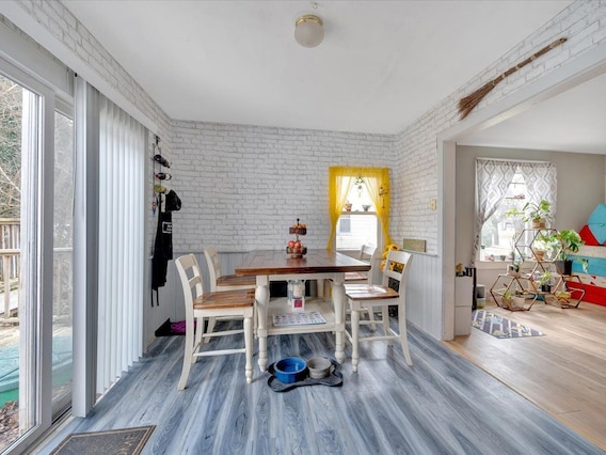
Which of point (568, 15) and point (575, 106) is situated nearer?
point (568, 15)

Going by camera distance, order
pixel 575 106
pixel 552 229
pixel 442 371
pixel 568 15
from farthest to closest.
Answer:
pixel 552 229 → pixel 575 106 → pixel 442 371 → pixel 568 15

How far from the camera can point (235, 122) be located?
149 inches

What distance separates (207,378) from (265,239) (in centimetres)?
192

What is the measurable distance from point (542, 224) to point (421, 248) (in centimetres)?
259

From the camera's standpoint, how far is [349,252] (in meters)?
4.07

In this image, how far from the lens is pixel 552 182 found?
467 centimetres

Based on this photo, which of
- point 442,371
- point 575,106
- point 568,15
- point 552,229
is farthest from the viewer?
point 552,229

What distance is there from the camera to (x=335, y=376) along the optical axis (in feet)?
7.28

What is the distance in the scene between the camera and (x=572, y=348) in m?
2.72

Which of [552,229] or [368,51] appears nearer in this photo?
[368,51]

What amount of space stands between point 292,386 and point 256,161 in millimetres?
2777

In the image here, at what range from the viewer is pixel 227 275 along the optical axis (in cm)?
369

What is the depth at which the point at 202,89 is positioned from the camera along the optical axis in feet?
9.42

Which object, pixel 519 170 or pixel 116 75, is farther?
pixel 519 170

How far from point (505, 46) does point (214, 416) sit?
333cm

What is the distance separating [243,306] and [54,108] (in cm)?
174

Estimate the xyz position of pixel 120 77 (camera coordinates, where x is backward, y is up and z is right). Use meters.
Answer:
(-2.43, 1.25, -1.51)

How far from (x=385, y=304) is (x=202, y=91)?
2.75 m

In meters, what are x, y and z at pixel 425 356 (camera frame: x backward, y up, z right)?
(-2.60, -1.22, 1.16)

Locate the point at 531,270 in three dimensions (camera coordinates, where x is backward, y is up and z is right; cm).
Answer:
(-456, -73, 389)

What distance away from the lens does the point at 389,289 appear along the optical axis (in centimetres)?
256

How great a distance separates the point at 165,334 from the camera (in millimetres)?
3229
